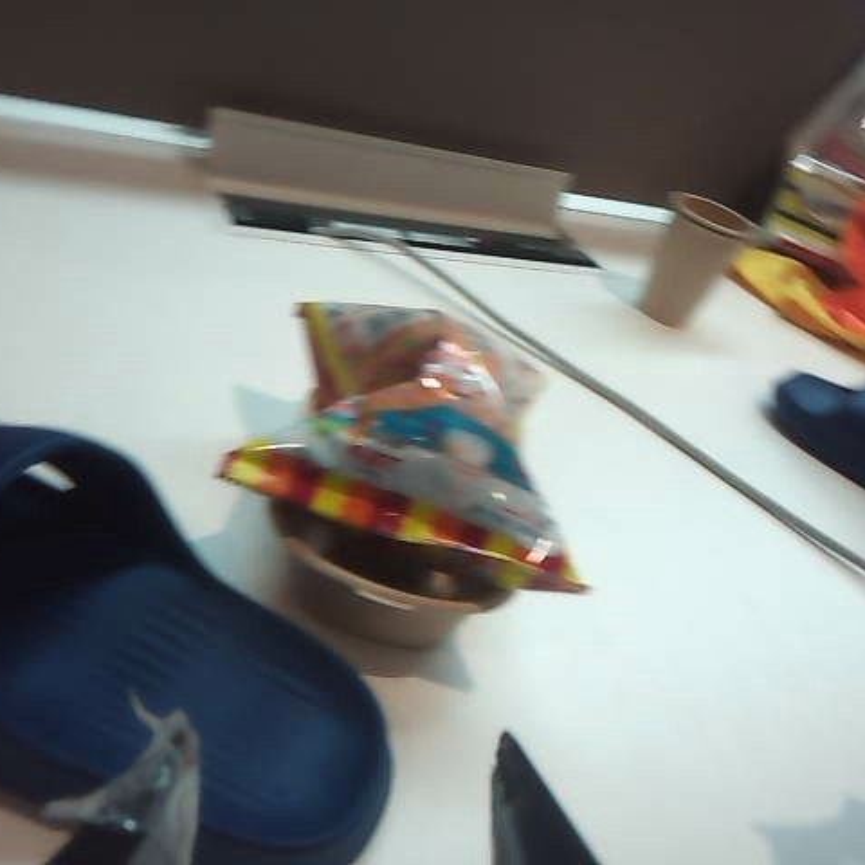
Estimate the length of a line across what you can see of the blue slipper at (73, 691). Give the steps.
Real size ≈ 11.1 cm
Edges: (32, 801), (150, 489)
Size in pixels = √((150 - 32)² + (801 - 489)²) = 334 px
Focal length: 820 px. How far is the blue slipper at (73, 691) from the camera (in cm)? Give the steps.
Depth = focal length × real size / size in pixels = 820 × 11.1 / 334 = 27.3 cm
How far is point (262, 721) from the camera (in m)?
0.285
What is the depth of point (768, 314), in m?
0.865
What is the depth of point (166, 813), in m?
0.083
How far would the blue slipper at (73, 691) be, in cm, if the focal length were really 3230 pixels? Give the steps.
Depth = focal length × real size / size in pixels = 3230 × 11.1 / 334 = 107.3 cm
